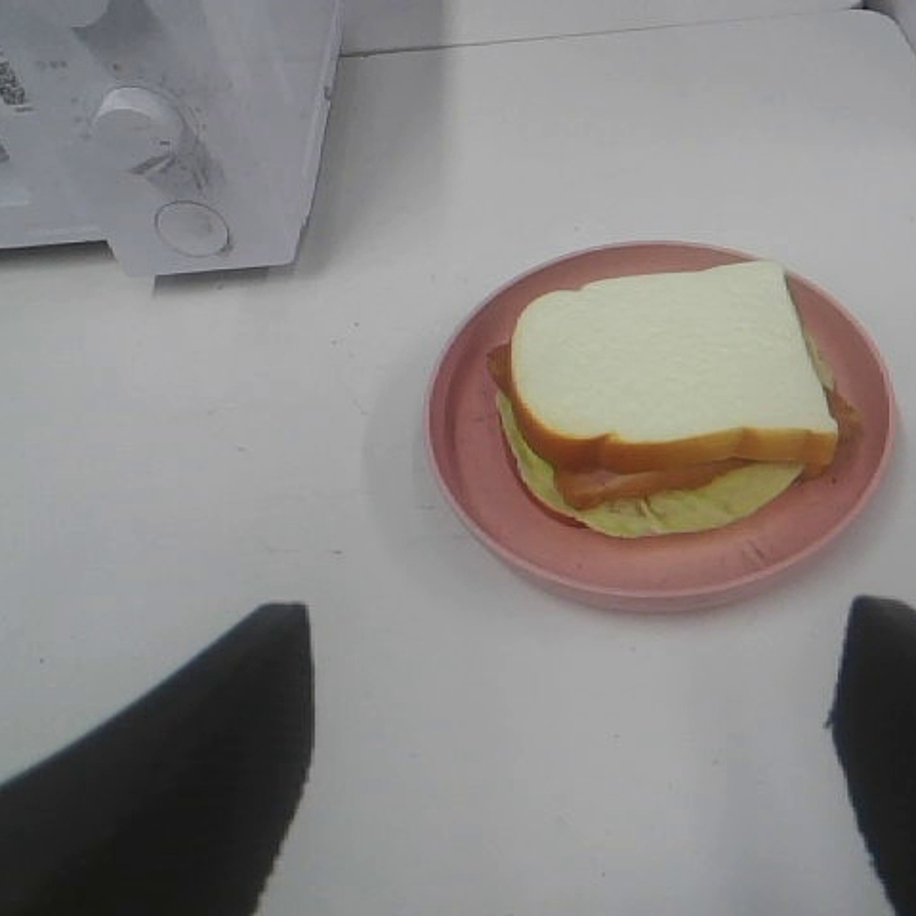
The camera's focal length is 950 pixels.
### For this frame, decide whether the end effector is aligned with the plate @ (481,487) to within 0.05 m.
no

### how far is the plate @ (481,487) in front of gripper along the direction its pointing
It's 28.7 cm.

